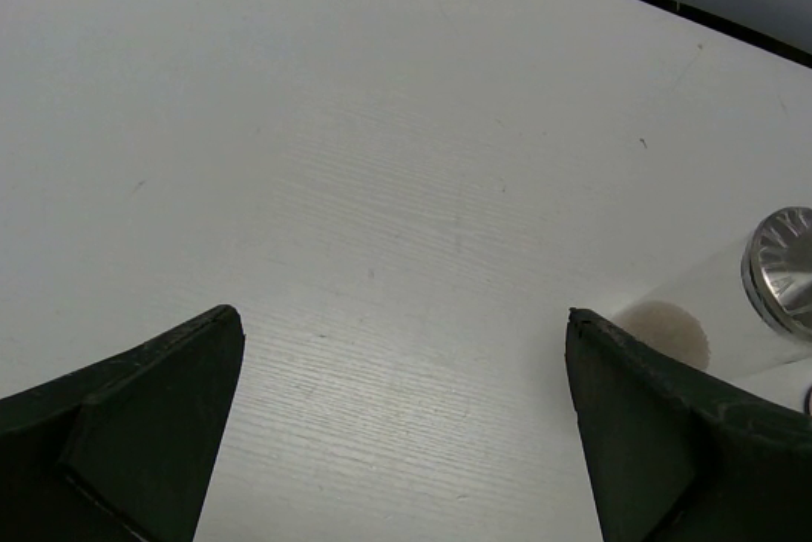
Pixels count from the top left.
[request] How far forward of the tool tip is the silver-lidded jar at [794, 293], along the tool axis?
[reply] 6.5cm
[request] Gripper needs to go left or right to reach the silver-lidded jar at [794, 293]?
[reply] right
